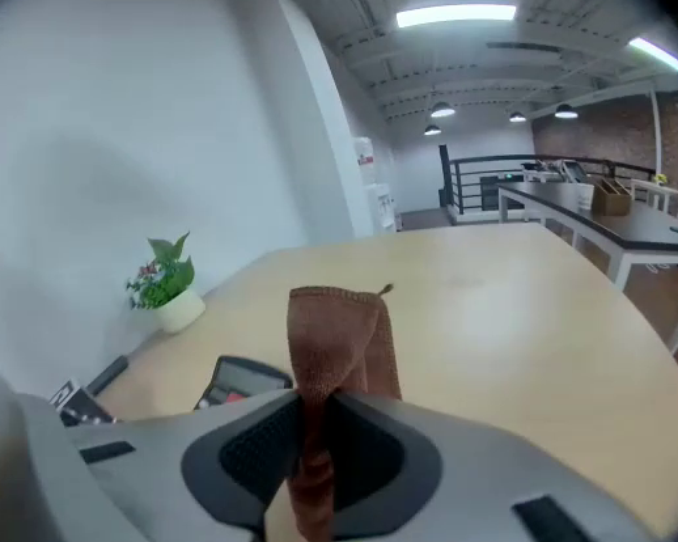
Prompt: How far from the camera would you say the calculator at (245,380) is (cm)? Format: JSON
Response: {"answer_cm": 17.3}

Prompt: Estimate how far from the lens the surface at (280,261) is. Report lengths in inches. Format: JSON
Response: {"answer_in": 26.0}

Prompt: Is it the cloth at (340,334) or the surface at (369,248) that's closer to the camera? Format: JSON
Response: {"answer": "cloth at (340,334)"}

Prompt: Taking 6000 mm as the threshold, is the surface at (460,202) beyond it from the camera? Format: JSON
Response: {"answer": false}

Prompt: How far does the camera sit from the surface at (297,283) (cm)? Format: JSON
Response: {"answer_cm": 45.9}

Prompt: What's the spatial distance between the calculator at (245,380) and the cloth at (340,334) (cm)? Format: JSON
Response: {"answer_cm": 14.9}

